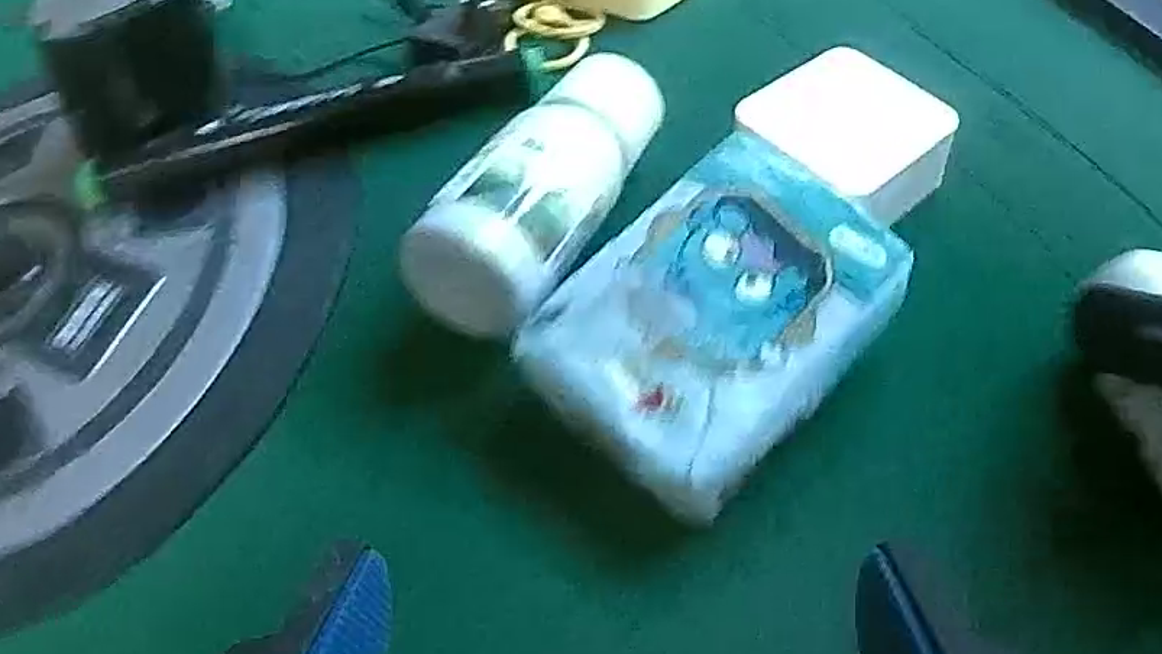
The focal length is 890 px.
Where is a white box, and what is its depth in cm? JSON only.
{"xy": [851, 122], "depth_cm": 22.2}
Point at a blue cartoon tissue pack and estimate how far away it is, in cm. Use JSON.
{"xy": [719, 316], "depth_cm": 18.3}
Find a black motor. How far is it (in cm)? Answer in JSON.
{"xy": [128, 57], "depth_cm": 22.0}
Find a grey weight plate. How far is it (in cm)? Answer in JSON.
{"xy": [16, 324], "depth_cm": 21.0}
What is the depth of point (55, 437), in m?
0.189
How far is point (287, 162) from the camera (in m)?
0.248
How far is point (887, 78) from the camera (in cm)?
23.3
